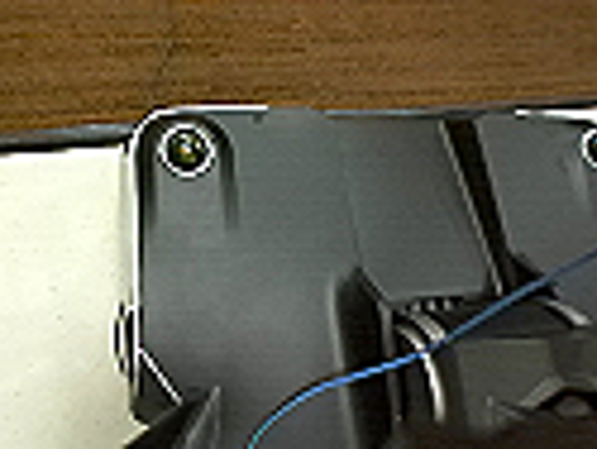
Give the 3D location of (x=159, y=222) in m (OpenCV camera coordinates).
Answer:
(-0.136, -0.002, 0.421)

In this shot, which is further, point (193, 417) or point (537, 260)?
point (537, 260)

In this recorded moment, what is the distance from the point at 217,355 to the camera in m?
0.402

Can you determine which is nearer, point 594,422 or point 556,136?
point 594,422

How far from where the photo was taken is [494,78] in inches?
36.49

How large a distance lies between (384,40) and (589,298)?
1.903 feet

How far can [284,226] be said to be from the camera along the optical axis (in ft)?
1.478

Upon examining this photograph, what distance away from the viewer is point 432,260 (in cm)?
51.4

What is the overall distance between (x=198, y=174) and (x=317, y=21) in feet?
1.708

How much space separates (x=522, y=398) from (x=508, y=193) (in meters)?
0.301

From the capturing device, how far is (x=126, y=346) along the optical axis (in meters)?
0.399

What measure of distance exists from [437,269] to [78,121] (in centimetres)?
57.8

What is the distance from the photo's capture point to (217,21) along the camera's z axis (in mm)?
758

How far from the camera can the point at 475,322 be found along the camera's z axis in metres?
0.348

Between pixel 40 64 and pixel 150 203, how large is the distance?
42.9 centimetres

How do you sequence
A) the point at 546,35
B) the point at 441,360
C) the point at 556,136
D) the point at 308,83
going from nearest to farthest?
1. the point at 441,360
2. the point at 556,136
3. the point at 308,83
4. the point at 546,35

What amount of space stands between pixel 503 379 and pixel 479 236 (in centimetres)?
25.7

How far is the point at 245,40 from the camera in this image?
2.513ft

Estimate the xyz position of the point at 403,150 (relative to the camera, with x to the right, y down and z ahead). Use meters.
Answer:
(0.133, -0.094, 0.556)

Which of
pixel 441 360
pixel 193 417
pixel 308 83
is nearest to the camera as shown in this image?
pixel 193 417

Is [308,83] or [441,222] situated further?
[308,83]

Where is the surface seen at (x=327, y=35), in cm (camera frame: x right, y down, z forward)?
(5.3, -35.6, 81.9)

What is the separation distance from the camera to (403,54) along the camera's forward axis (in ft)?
2.839
